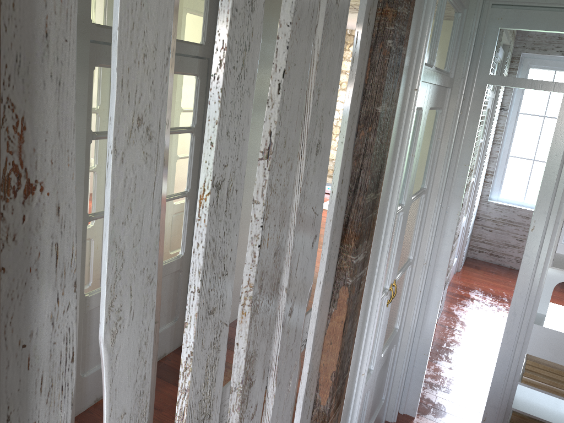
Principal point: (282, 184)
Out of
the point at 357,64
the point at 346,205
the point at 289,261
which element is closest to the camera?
the point at 289,261

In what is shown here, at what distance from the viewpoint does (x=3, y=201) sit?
45cm

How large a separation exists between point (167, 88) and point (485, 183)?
20.7ft

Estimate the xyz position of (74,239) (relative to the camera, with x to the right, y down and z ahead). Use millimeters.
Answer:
(-230, 62, 541)

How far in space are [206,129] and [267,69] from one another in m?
3.04

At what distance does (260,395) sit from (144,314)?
22.2 inches

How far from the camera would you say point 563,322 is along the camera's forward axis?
2826mm

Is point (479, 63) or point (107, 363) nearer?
point (107, 363)

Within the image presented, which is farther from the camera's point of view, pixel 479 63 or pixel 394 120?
pixel 479 63

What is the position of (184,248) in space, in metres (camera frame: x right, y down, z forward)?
(-0.68, 0.44, 3.39)

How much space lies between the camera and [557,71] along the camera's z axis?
101 inches

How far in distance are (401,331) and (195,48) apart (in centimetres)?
214

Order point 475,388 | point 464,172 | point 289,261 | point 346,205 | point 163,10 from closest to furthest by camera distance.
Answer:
1. point 163,10
2. point 289,261
3. point 346,205
4. point 464,172
5. point 475,388

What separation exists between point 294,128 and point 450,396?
3.15 meters

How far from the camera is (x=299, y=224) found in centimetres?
113

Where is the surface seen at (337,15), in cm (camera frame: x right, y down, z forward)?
(12, -37, 107)

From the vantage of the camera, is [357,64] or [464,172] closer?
[357,64]

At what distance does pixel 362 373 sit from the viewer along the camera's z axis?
6.09 feet

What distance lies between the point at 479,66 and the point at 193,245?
2.40 meters

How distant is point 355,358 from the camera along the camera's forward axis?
1759 mm

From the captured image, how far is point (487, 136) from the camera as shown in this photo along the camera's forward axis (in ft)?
18.2

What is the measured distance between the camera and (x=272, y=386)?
3.99 feet

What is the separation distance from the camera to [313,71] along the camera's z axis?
40.5 inches
